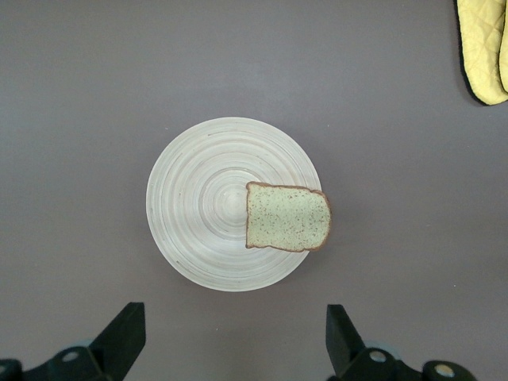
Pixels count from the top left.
Prompt: Should the end effector go left or right so it's aligned with the plate located at (198, 207)? Return JSON.
Response: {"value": "left"}

Prompt: remaining TCP advance to the plate located at (198, 207) in inches? Return JSON.
Response: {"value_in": 15.0}

Prompt: How far should you strafe to line up with the bread located at (286, 217) in inches? Return JSON. Count right as positive.
Response: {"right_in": 2.4}

Prompt: Along the approach direction, how far must the gripper still advance to reach the bread located at (286, 217) in inches? Return JSON.
Response: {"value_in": 13.7}

